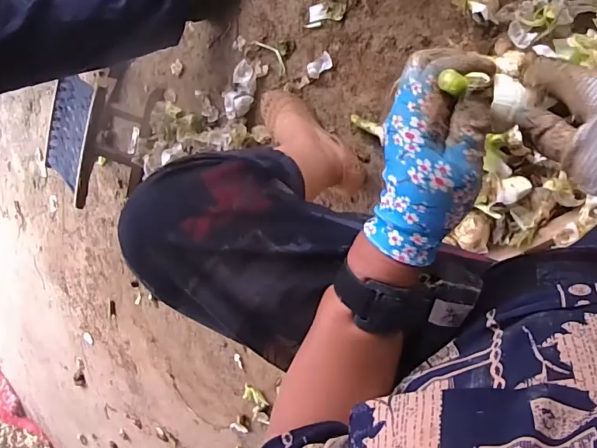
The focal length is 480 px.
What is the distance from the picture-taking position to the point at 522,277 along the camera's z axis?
316mm

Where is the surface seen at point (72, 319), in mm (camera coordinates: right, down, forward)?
(-809, 326, 1506)

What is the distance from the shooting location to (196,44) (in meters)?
0.911

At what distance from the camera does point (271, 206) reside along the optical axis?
0.412 meters

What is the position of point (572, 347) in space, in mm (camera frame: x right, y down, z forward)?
(155, 77, 241)

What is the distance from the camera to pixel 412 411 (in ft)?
0.779

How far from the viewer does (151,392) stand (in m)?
1.290

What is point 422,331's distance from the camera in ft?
1.092

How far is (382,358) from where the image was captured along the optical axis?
0.328 metres

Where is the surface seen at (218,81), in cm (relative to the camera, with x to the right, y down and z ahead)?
(-16.6, -26.6, 89.4)

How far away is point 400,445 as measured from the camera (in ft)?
0.729

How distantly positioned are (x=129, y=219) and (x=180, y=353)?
836 millimetres

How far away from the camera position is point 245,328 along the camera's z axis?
0.381 meters
